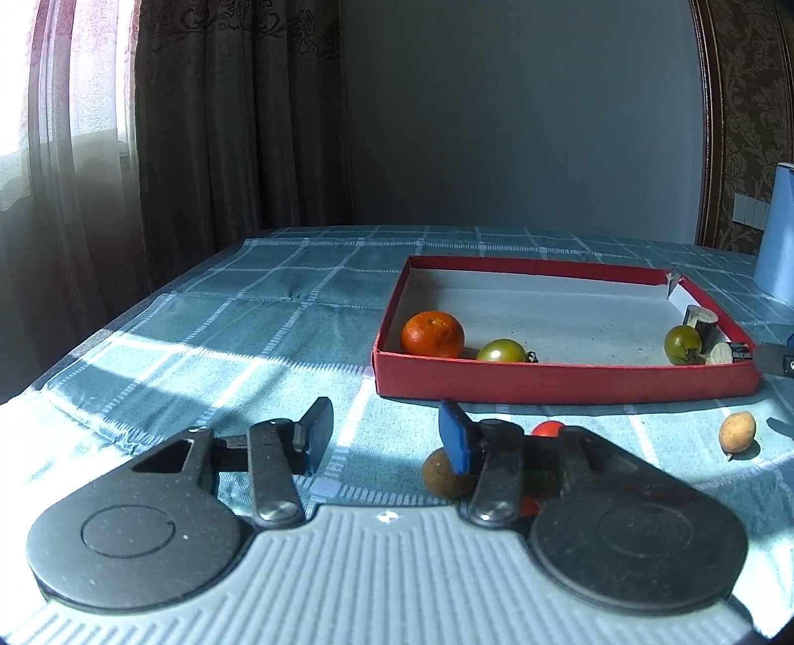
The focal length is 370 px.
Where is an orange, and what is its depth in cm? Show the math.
Location: (431, 332)
Endpoints: (401, 331), (464, 336)
Apparent span = sqrt((464 - 401)^2 + (336 - 331)^2) = 63 px
Real span: about 4.3 cm
Depth = focal length * real span / apparent span = 370 * 4.3 / 63 = 25.3 cm
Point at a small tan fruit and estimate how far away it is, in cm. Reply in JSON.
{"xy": [442, 482], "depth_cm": 15.3}
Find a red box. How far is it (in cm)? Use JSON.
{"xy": [547, 305], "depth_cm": 33.8}
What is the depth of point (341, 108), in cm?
119.3
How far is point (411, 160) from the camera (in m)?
1.222
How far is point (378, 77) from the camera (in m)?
1.125
